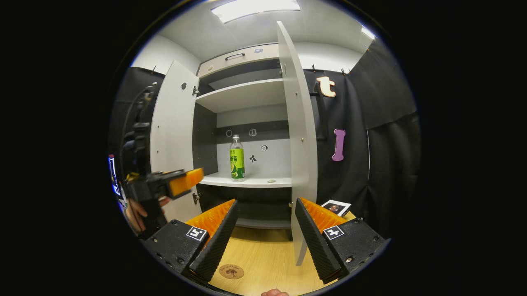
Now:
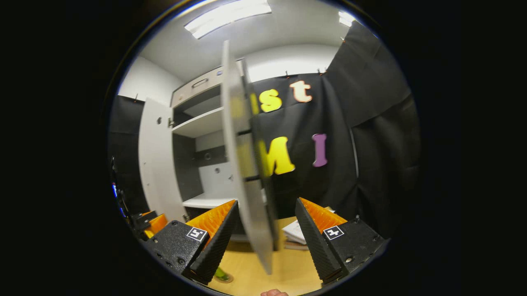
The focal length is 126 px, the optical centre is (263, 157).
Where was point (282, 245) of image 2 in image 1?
[296, 235]
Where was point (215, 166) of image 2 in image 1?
[234, 144]
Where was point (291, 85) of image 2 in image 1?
[318, 79]
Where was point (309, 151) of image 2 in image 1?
[329, 144]
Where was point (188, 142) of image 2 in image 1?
[210, 116]
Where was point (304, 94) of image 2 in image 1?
[329, 89]
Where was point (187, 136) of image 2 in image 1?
[209, 109]
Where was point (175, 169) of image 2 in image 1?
[191, 141]
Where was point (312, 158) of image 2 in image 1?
[331, 152]
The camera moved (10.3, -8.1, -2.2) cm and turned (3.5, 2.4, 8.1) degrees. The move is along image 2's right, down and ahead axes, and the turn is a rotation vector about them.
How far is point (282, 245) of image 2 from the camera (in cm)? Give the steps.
Same point in image 1: (296, 235)
Lens distortion: too large to triangulate
Estimated depth ≈ 45.4 cm
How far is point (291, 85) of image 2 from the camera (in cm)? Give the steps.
Same point in image 1: (318, 79)
Lens distortion: too large to triangulate
Estimated depth ≈ 95.2 cm
